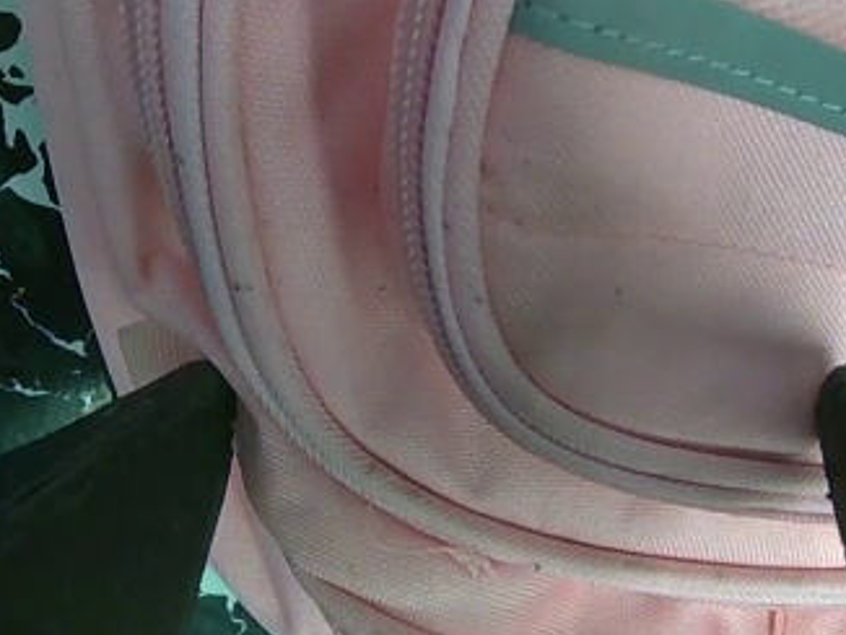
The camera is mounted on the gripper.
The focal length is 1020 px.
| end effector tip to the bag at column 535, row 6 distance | 5.8 cm. |
